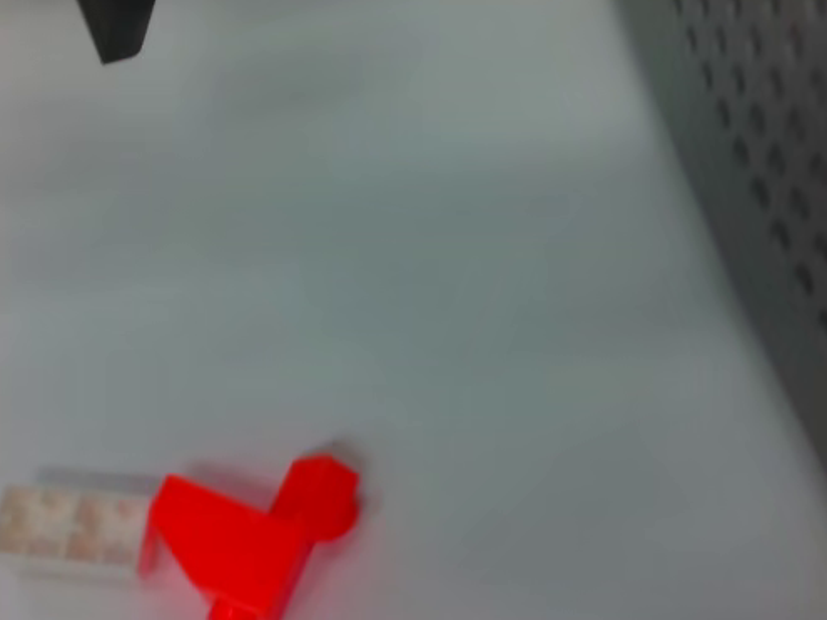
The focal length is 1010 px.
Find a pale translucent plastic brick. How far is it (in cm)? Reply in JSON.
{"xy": [52, 530], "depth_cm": 20.5}
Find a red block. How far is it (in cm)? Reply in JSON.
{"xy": [241, 552], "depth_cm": 19.9}
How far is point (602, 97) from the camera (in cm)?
25.7
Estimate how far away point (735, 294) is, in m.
0.223
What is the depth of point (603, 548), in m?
0.206
